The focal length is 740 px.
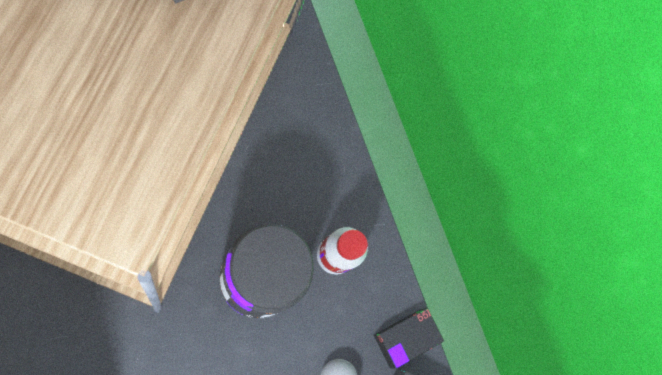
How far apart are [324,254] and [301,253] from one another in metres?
0.097

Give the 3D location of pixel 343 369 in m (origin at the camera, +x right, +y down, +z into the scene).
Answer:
(0.013, 0.190, 0.781)

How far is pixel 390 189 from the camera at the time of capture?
66.08 inches

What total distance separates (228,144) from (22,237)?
0.897 ft

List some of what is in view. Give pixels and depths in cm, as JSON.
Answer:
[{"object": "jar", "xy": [266, 271], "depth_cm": 69.3}, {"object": "box", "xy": [409, 338], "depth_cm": 81.2}, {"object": "bottle", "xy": [342, 250], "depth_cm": 75.5}]

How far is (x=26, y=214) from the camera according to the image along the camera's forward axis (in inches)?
17.81

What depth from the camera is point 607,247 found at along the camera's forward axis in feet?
3.608

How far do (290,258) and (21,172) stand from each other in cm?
29.6

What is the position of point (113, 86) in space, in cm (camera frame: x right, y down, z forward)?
(-13.9, -6.5, 47.9)

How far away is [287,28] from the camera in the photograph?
0.873 meters

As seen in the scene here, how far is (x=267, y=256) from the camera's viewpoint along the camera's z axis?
2.285 ft

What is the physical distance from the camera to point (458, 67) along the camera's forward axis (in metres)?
1.368

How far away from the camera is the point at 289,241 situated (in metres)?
0.703

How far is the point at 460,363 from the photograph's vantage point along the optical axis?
162.5 cm

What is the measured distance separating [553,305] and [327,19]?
844 mm
